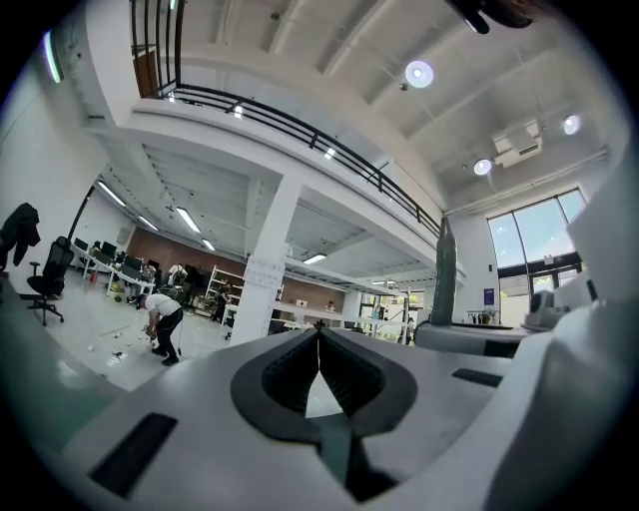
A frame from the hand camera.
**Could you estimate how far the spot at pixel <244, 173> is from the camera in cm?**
139 cm

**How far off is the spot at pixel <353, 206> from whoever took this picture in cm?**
170 cm

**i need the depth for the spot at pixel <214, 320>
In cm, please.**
444 cm

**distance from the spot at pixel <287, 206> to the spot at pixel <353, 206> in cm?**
82 cm

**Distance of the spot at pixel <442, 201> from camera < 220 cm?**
nope

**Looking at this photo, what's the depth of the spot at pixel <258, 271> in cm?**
109 cm

